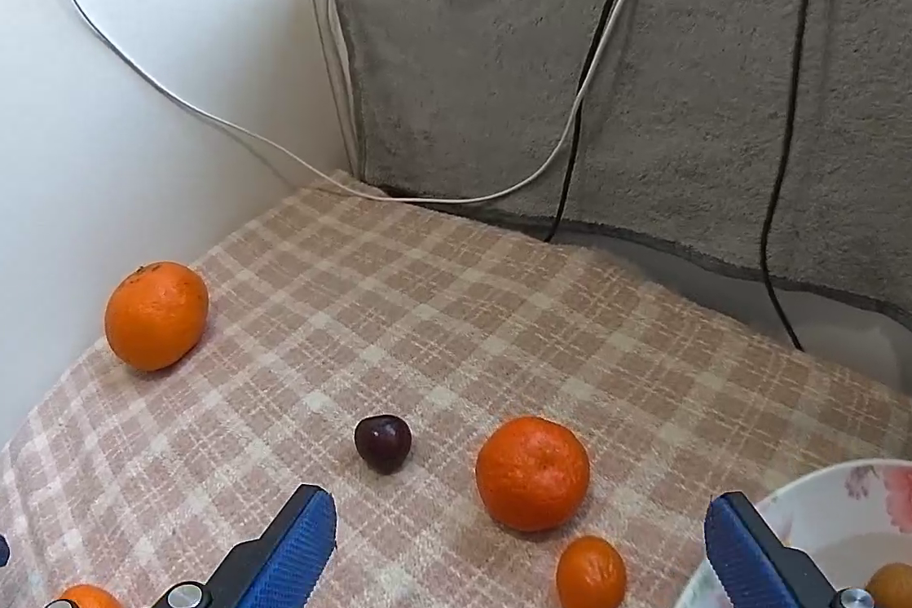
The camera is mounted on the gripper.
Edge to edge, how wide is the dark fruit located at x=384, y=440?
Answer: Approx. 0.024 metres
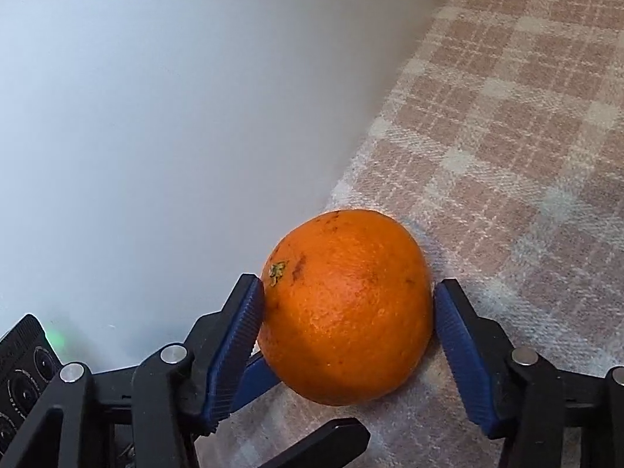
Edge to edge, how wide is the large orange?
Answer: Approx. 0.053 metres
